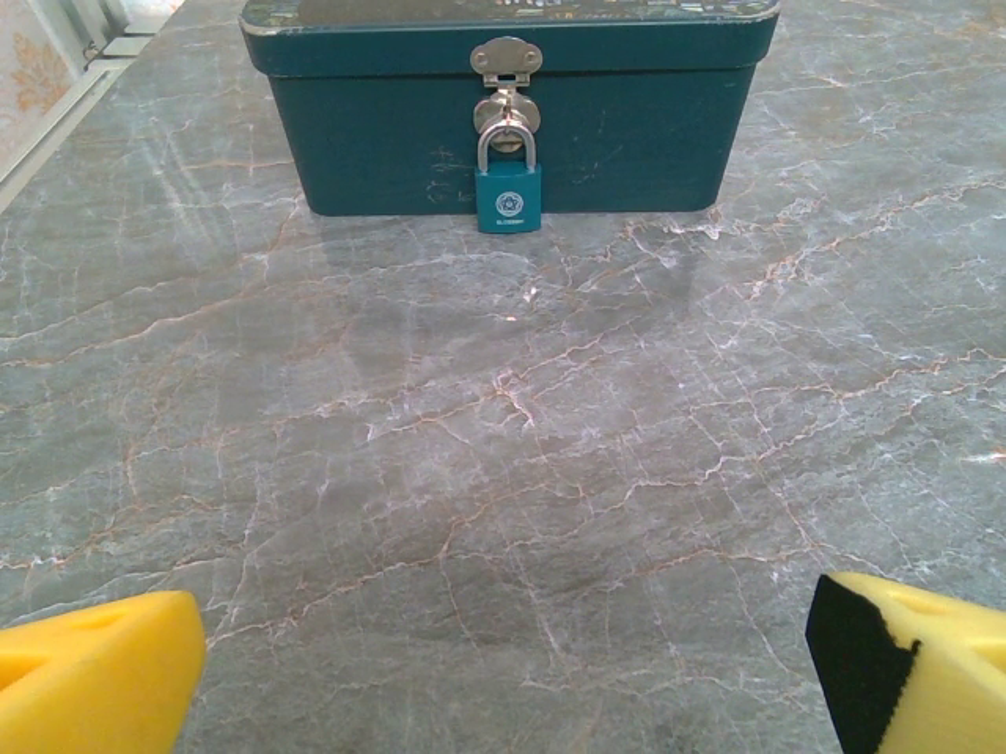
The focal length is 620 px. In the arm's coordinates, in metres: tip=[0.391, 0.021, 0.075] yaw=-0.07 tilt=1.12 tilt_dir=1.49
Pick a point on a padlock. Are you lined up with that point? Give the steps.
Padlock: at (508, 190)
Going straight down, the gripper lands at: (505, 697)
Error right in the picture: about 0.003 m
Error up in the picture: about 0.165 m
Picture right, in the arm's axes = (cos(yaw), sin(yaw)) = (cos(-0.07), sin(-0.07)) = (0.998, -0.070)
Picture up, in the arm's axes = (-sin(yaw), cos(yaw)) = (0.070, 0.998)
Move = error right * picture right + error up * picture up = 0.003 * (0.998, -0.070) + 0.165 * (0.070, 0.998) = (0.015, 0.164) m
Goal = tip + move = (0.391, 0.021) + (0.015, 0.164) = (0.406, 0.185) m
Length of the move = sqrt(0.015^2 + 0.164^2) = 0.165 m
Lined up (within 0.02 m)? 0.165 >= 0.02, so no
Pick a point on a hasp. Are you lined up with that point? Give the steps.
Hasp: at (506, 63)
Going straight down, the gripper lands at: (505, 697)
Error right in the picture: about 0.003 m
Error up in the picture: about 0.172 m
Picture right, in the arm's axes = (cos(yaw), sin(yaw)) = (cos(-0.07), sin(-0.07)) = (0.998, -0.070)
Picture up, in the arm's axes = (-sin(yaw), cos(yaw)) = (0.070, 0.998)
Move = error right * picture right + error up * picture up = 0.003 * (0.998, -0.070) + 0.172 * (0.070, 0.998) = (0.015, 0.171) m
Goal = tip + move = (0.391, 0.021) + (0.015, 0.171) = (0.406, 0.192) m
Length of the move = sqrt(0.015^2 + 0.171^2) = 0.172 m
Lined up (within 0.02 m)? 0.172 >= 0.02, so no
